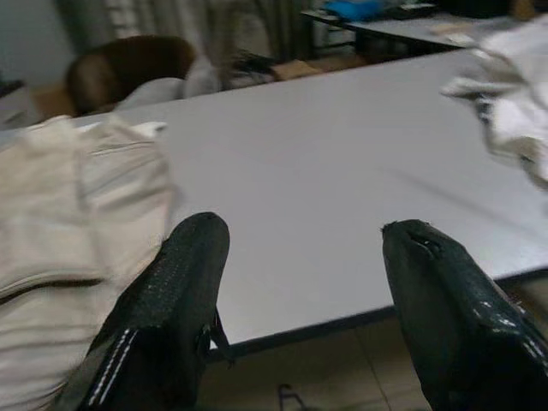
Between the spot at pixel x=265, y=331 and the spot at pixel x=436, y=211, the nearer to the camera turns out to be the spot at pixel x=265, y=331.
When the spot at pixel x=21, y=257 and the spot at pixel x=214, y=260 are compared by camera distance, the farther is the spot at pixel x=21, y=257.
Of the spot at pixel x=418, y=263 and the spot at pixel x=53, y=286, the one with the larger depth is the spot at pixel x=53, y=286.
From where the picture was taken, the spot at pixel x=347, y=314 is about 9.3 inches away.
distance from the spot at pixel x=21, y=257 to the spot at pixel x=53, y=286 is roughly 0.9 inches
